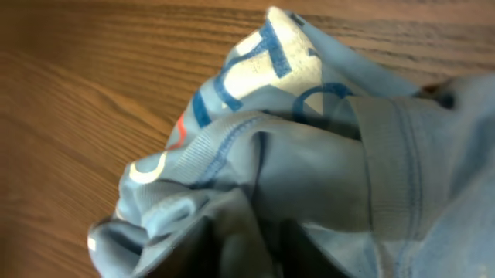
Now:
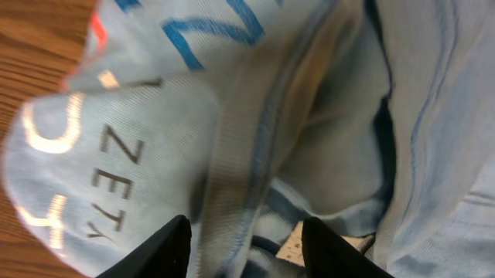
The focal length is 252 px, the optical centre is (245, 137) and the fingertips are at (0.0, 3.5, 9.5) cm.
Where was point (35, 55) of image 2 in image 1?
[134, 122]
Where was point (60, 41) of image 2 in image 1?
[153, 116]
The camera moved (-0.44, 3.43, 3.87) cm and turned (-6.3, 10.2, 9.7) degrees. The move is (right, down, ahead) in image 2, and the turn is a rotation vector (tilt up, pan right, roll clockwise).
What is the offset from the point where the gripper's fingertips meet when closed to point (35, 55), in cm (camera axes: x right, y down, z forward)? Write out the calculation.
Match in image 1: (134, 122)
Lens distortion: small
Corrected for the turn = (134, 122) rotated by (6.3, -10.2, -9.7) degrees = (70, 116)
Shift in y = 116 - 55 = 61 px
Pixels from centre = 116 - 137 = -21 px
Depth = (focal length × move down - pixels from centre × move ahead) / shift = (252 × 3.43 - (-21) × 3.87) / 61 = (864.36 - (-81.27)) / 61 = 945.63 / 61 = 15.5 cm
Right of the camera ≈ -13.1 cm
Down from the camera ≈ -5.2 cm
Offset = (right, down, depth) - fingertips = (-13.1, -5.2, 15.5) - (0.0, 3.5, 9.5) = (-13.1, -8.7, 6.0) cm
Would closing now pinch that exact spot? no
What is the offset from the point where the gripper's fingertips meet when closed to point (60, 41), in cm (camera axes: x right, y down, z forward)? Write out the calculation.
Match in image 1: (153, 116)
Lens distortion: small
Corrected for the turn = (153, 116) rotated by (6.3, -10.2, -9.7) degrees = (92, 106)
Shift in y = 106 - 41 = 65 px
Pixels from centre = 106 - 137 = -31 px
Depth = (focal length × move down - pixels from centre × move ahead) / shift = (252 × 3.43 - (-31) × 3.87) / 65 = (864.36 - (-119.97)) / 65 = 984.33 / 65 = 15.1 cm
Right of the camera ≈ -11.2 cm
Down from the camera ≈ -5.9 cm
Offset = (right, down, depth) - fingertips = (-11.2, -5.9, 15.1) - (0.0, 3.5, 9.5) = (-11.2, -9.4, 5.6) cm
Would closing now pinch that exact spot? no
